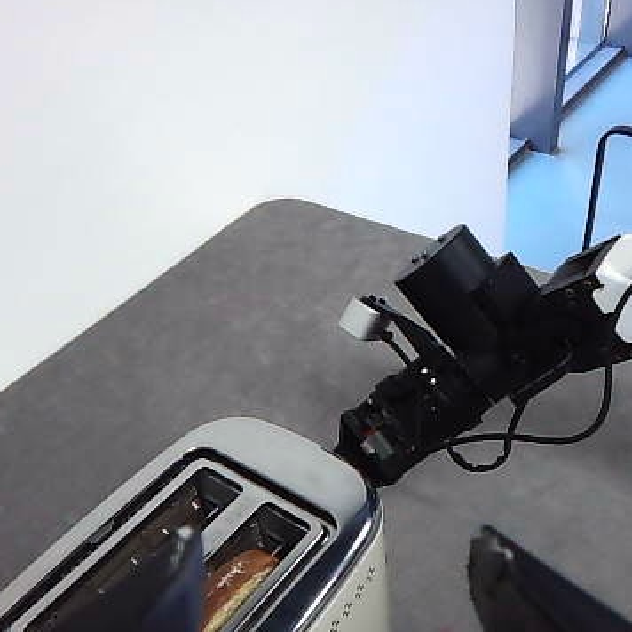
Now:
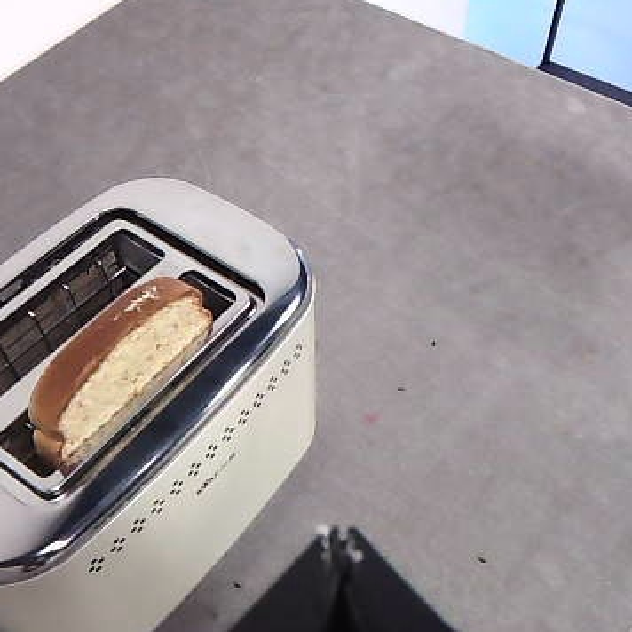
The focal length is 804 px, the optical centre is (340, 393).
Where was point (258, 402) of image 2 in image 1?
[334, 629]
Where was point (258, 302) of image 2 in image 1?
[330, 530]
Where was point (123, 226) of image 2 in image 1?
[204, 464]
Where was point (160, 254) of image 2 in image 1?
[238, 489]
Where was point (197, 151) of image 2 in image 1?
[266, 377]
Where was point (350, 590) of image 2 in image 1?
on the gripper
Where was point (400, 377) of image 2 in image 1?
hidden
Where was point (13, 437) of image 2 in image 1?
out of view
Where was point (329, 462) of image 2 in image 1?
out of view
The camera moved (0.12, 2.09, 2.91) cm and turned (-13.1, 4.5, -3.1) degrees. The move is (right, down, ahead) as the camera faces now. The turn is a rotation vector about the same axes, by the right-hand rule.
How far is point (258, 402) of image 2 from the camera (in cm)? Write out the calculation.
Match in image 1: (334, 629)
Lens distortion: small
Corrected for the turn = (334, 629) rotated by (13.1, -4.5, 3.1) degrees = (264, 437)
Disparity in y = 437 - 402 = 35 px
Pixels from centre = 437 - 393 = 44 px
Depth = (focal length * move down - pixels from centre * move ahead) / disparity = (804 * 2.09 - 44 * 2.91) / 35 = (1680.36 - 128.04) / 35 = 1552.32 / 35 = 44.4 cm
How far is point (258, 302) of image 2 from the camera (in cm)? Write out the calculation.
Match in image 1: (330, 530)
Lens distortion: small
Corrected for the turn = (330, 530) rotated by (13.1, -4.5, 3.1) degrees = (265, 343)
Disparity in y = 343 - 302 = 41 px
Pixels from centre = 343 - 393 = -50 px
Depth = (focal length * move down - pixels from centre * move ahead) / disparity = (804 * 2.09 - (-50) * 2.91) / 41 = (1680.36 - (-145.5)) / 41 = 1825.86 / 41 = 44.5 cm
